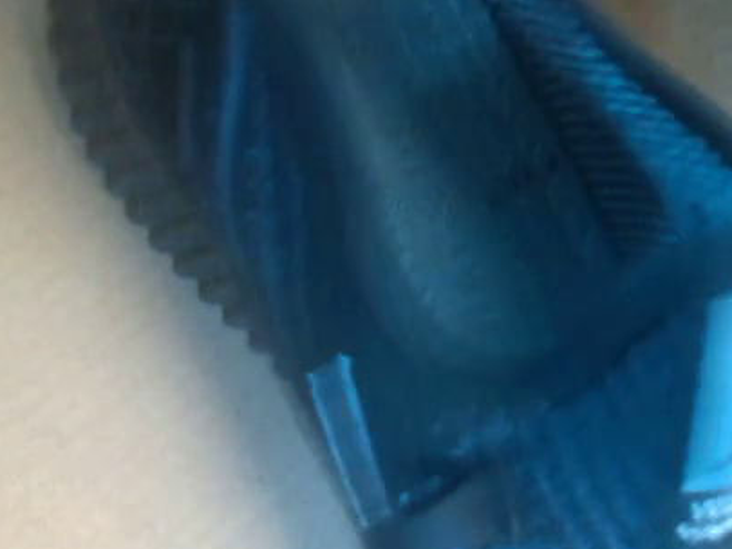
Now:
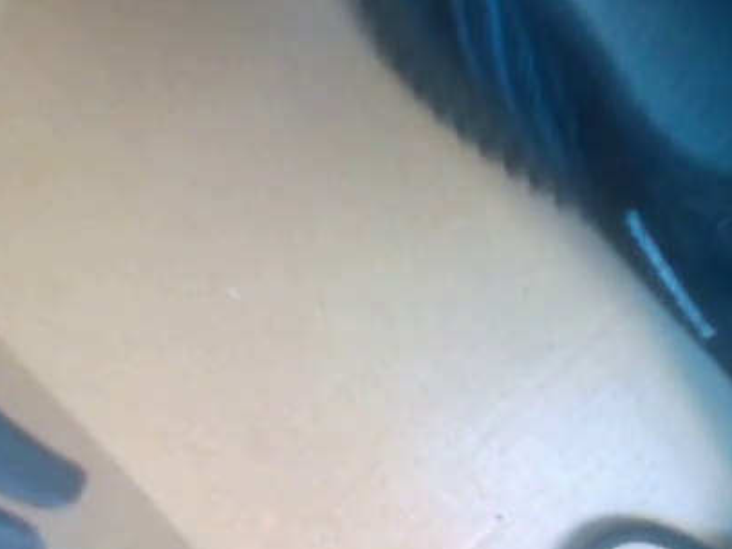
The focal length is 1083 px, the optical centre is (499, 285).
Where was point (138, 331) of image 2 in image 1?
out of view
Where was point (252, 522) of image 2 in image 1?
out of view
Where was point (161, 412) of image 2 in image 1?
out of view
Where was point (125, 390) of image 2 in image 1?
out of view
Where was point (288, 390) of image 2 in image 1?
out of view
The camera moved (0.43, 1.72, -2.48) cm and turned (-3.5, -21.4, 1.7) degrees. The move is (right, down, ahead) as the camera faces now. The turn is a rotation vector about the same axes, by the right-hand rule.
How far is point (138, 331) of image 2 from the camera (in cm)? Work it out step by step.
Match in image 1: out of view, so can't triangulate
Depth by eye ~ 21.0 cm
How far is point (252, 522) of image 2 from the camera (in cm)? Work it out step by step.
Match in image 1: out of view, so can't triangulate
Depth by eye ~ 21.0 cm
